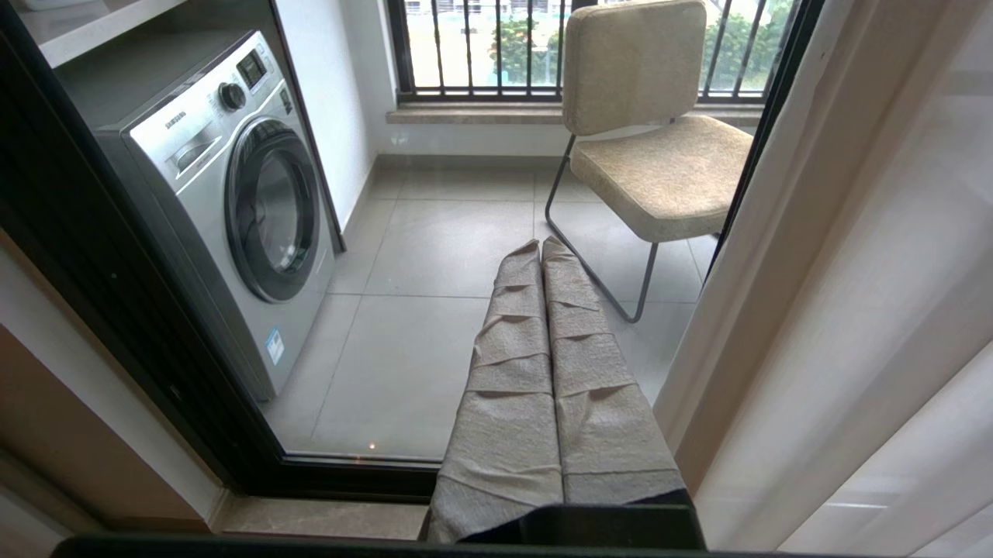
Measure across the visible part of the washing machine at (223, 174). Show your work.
Actual size ≈ 84.4 cm
Endpoints: (150, 36), (307, 334)
Size in pixels = √((307 - 150)² + (334 - 36)²) = 337 px
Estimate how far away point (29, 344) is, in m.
0.696
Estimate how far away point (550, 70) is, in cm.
204.4
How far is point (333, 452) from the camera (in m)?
1.294
